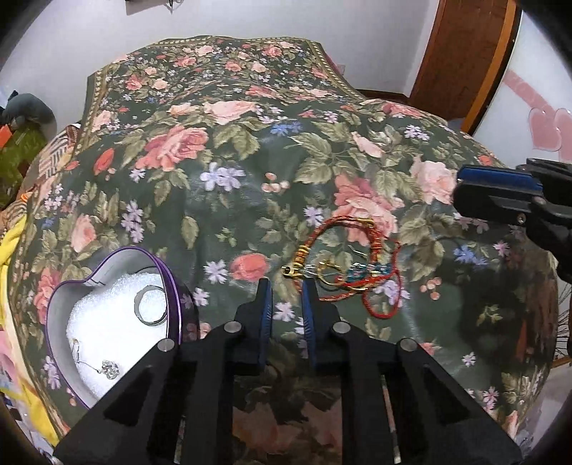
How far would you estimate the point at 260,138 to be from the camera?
16.2cm

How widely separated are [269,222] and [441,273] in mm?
122

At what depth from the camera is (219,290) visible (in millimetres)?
124

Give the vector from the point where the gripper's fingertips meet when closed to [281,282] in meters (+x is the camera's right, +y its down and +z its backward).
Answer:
(-0.003, -0.003, 0.000)

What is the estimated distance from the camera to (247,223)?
139mm

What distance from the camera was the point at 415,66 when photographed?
136.6 centimetres

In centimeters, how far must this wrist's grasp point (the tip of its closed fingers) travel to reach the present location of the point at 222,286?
3.9

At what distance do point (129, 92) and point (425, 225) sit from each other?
1.958ft

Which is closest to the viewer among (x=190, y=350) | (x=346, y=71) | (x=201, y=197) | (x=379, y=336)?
(x=190, y=350)

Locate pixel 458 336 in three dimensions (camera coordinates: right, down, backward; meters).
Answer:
(0.111, 0.068, -0.097)

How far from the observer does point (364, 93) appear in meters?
1.619

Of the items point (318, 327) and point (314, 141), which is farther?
point (314, 141)

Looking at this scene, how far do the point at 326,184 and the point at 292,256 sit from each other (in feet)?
0.191

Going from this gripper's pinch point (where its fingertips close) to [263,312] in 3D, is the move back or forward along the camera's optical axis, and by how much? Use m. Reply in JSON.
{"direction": "back", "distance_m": 0.039}

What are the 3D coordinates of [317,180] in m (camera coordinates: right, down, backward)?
(0.022, -0.036, -0.155)

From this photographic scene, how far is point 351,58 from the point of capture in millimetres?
1286

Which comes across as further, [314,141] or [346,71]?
[346,71]

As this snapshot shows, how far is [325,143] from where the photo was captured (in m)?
0.164

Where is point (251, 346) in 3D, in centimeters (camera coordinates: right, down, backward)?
(-1.3, 4.3, -7.2)

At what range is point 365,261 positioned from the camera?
142 mm

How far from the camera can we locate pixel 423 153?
157 mm

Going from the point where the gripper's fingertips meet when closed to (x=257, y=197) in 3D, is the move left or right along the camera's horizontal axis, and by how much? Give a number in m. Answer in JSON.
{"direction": "left", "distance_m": 0.019}

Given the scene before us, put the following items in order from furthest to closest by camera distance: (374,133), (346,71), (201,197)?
(346,71) > (374,133) > (201,197)

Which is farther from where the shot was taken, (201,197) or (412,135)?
(412,135)

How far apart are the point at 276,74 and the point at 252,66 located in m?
0.068

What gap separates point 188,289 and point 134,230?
0.061m

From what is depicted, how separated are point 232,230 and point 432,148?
18.1 cm
